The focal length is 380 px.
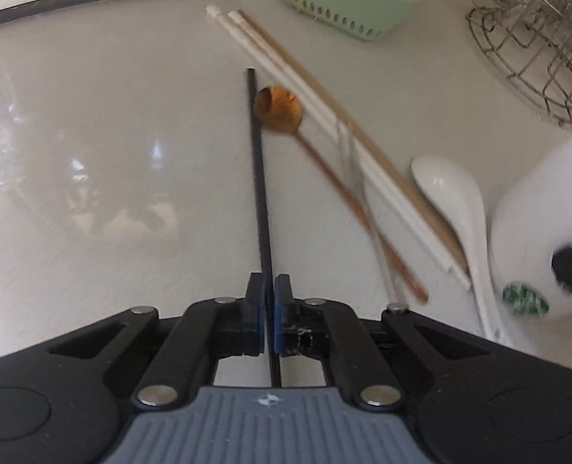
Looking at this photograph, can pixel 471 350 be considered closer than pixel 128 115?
Yes

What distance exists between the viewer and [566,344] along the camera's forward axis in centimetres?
19.7

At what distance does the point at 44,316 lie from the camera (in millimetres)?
160

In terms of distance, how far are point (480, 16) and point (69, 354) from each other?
44.8 centimetres

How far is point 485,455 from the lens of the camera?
44 millimetres

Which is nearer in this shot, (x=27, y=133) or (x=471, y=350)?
(x=471, y=350)

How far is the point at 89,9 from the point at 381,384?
0.331 meters

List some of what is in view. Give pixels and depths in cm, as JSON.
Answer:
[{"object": "worktop", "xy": [69, 206], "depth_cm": 18.4}]

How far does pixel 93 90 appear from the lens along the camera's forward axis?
8.47 inches

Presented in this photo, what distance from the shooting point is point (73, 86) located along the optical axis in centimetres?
21.4

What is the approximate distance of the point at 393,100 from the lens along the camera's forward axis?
24.9 cm

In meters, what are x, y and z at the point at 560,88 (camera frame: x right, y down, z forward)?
(0.294, -0.142, 0.302)

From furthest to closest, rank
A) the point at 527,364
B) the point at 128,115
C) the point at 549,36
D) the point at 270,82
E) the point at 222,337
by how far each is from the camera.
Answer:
the point at 549,36
the point at 270,82
the point at 128,115
the point at 222,337
the point at 527,364

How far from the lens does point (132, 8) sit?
9.84 inches

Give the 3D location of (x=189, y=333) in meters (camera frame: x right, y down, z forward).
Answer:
(-0.022, 0.024, 0.084)

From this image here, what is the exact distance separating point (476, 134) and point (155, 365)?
26.7 cm

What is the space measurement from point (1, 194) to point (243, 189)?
149mm

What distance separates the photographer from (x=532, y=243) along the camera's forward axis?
0.162 meters
